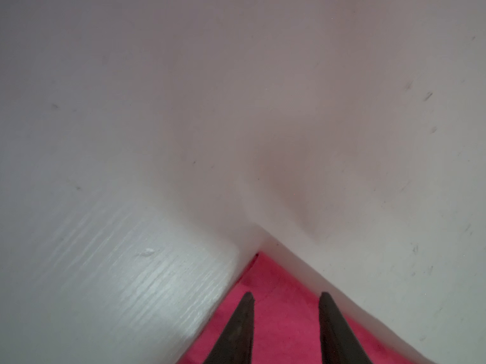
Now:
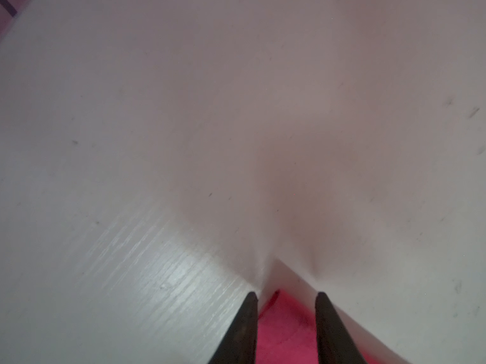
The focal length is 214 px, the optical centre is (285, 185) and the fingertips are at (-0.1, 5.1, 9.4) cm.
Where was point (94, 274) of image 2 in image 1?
[74, 240]
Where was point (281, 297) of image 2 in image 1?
[261, 258]
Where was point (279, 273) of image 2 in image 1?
[259, 238]
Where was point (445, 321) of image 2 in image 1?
[404, 279]
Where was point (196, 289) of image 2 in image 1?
[179, 254]
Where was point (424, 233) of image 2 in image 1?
[387, 202]
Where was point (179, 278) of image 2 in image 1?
[163, 243]
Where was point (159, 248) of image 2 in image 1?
[143, 213]
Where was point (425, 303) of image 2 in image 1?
[388, 263]
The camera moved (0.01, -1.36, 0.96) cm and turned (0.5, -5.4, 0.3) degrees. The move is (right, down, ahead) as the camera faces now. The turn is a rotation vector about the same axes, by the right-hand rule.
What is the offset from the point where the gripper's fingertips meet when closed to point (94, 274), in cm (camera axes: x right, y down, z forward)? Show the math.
In image 1: (74, 240)
Lens distortion: small
With the camera's turn undone = (74, 240) rotated by (-0.5, 5.4, -0.3) degrees = (110, 238)
Parallax in y = 238 − 274 = -36 px
Pixels from centre = 238 − 185 = 53 px
Depth = (focal length × move down − pixels from centre × move ahead) / parallax = (214 × (-1.36) − 53 × 0.96) / (-36) = (-291.04 − 50.88) / (-36) = -341.92 / (-36) = 9.5 cm
Right of the camera ≈ -8.5 cm
Down from the camera ≈ 3.7 cm
From the fingertips = (right, down, depth) − fingertips = (-8.5, 3.7, 9.5) − (-0.1, 5.1, 9.4) = (-8.4, -1.4, 0.1) cm
Between the fingers? no
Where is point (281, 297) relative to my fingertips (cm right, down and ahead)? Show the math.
In image 1: (261, 258)
Lens distortion: small
With the camera's turn undone = (261, 258) rotated by (-0.5, 5.4, -0.3) degrees = (282, 260)
Parallax in y = 260 − 297 = -37 px
Pixels from centre = 260 − 185 = 75 px
Depth = (focal length × move down − pixels from centre × move ahead) / parallax = (214 × (-1.36) − 75 × 0.96) / (-37) = (-291.04 − 72) / (-37) = -363.04 / (-37) = 9.8 cm
Right of the camera ≈ -0.2 cm
Down from the camera ≈ 4.8 cm
From the fingertips = (right, down, depth) − fingertips = (-0.2, 4.8, 9.8) − (-0.1, 5.1, 9.4) = (-0.1, -0.3, 0.4) cm
Between the fingers? yes
